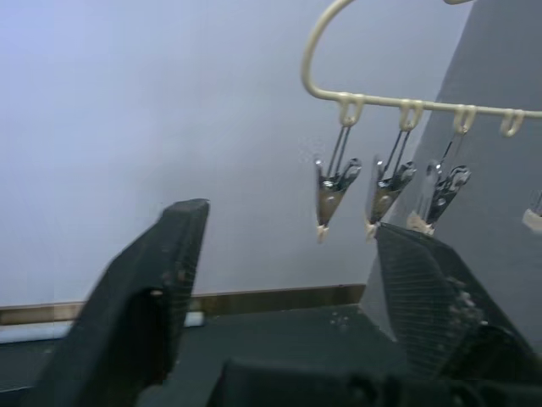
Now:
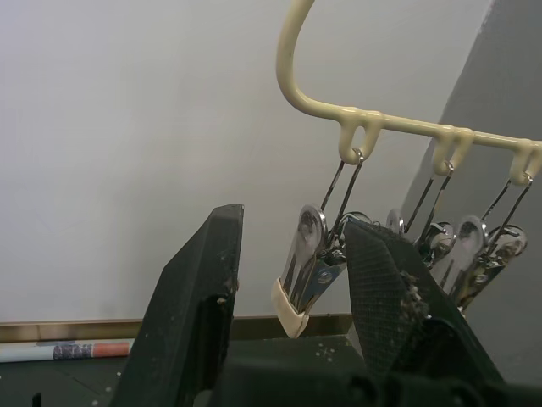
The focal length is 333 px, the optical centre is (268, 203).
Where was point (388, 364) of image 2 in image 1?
on the gripper
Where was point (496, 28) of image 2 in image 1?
out of view
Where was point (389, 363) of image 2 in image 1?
on the gripper
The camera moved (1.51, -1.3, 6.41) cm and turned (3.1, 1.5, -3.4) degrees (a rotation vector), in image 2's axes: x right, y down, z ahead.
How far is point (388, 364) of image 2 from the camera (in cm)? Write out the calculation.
Match in image 1: it moves with the camera, so can't triangulate
Estimated depth ≈ 6.8 cm
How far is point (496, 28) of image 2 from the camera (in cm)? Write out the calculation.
Match in image 1: out of view, so can't triangulate
Estimated depth ≈ 75.2 cm
